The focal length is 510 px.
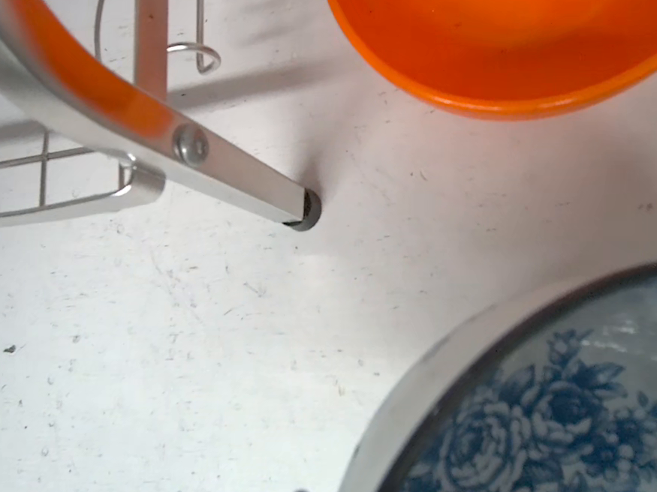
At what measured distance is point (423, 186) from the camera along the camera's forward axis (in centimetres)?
18.3

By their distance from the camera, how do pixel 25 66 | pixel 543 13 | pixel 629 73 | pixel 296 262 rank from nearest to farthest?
pixel 25 66, pixel 629 73, pixel 543 13, pixel 296 262

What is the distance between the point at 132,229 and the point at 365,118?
0.113 metres

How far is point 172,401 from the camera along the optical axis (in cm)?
21.1

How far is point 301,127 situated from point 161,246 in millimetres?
77

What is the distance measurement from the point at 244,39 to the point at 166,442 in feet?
0.527

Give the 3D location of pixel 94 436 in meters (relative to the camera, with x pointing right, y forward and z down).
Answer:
(-0.100, 0.222, 0.077)

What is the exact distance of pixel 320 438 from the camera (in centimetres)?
18.9

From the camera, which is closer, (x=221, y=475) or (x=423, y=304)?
(x=423, y=304)

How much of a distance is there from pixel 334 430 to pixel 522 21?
0.486ft

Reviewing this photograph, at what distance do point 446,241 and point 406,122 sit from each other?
44 mm

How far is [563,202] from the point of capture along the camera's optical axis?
0.168 meters

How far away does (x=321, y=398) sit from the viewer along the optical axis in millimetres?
190

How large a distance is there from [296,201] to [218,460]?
0.333ft

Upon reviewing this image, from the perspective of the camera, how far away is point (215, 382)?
20.5 centimetres

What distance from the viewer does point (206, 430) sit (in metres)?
0.205

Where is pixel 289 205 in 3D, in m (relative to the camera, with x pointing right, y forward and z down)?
(-0.013, 0.174, -0.013)

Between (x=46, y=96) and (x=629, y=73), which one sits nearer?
(x=46, y=96)

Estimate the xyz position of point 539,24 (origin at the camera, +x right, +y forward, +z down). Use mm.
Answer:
(69, 163, -68)

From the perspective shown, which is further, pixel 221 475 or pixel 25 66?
pixel 221 475

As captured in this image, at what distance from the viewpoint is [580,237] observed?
0.165 meters

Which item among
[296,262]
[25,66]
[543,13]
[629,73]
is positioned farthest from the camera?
[296,262]

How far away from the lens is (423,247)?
182 millimetres
